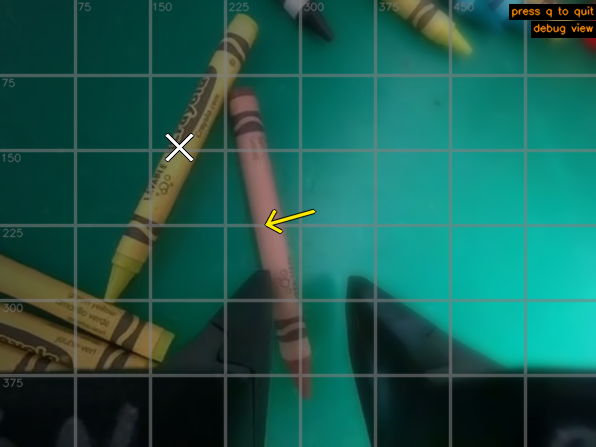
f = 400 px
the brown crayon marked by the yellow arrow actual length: 0.091m
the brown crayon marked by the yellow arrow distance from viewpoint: 0.116m
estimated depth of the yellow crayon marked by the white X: 0.112m
